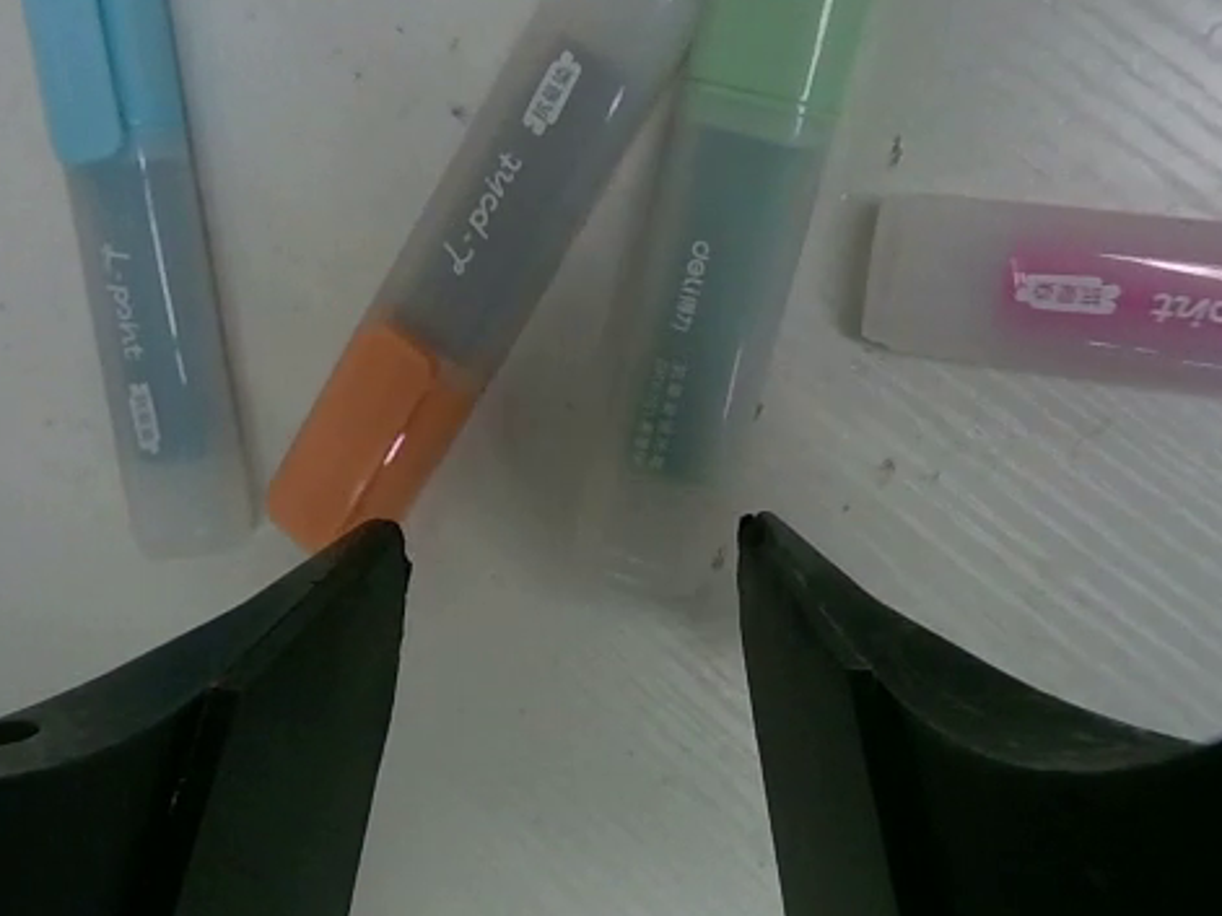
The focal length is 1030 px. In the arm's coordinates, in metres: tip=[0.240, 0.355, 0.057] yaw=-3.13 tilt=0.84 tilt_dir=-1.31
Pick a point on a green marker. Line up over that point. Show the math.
Green marker: at (745, 193)
Spot straight below the gripper: (619, 507)
Offset right in the image: about 0.024 m
Offset up in the image: about 0.050 m
Image right, in the arm's axes = (cos(yaw), sin(yaw)) = (cos(-3.13), sin(-3.13)) = (-1.000, -0.012)
Image up, in the arm's axes = (-sin(yaw), cos(yaw)) = (0.012, -1.000)
Move = offset right * image right + offset up * image up = 0.024 * (-1.000, -0.012) + 0.050 * (0.012, -1.000) = (-0.023, -0.050) m
Goal = tip + move = (0.240, 0.355) + (-0.023, -0.050) = (0.217, 0.305) m
Distance to move = sqrt((-0.023)^2 + (-0.050)^2) = 0.055 m
Lined up before moving (within 0.02 m)? 0.055 >= 0.02, so no
